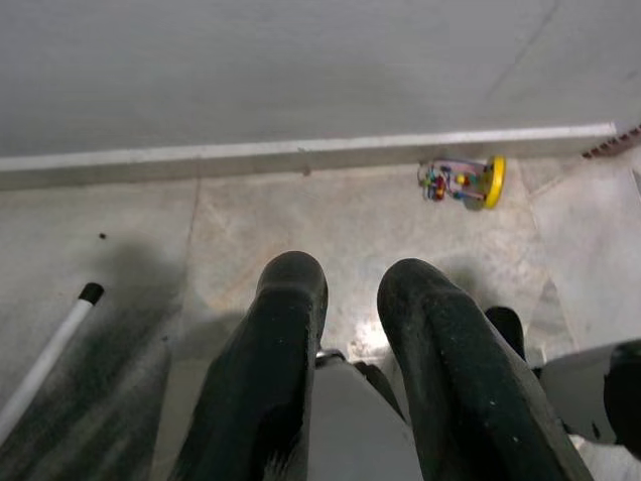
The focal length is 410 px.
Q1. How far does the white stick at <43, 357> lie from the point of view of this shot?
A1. 59.0 centimeters

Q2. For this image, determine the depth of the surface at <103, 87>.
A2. 43.7 centimeters

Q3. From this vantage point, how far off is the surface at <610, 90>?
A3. 51.2 centimeters

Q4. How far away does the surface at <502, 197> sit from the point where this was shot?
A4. 71.4 centimeters

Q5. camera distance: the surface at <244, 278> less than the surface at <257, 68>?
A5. nope

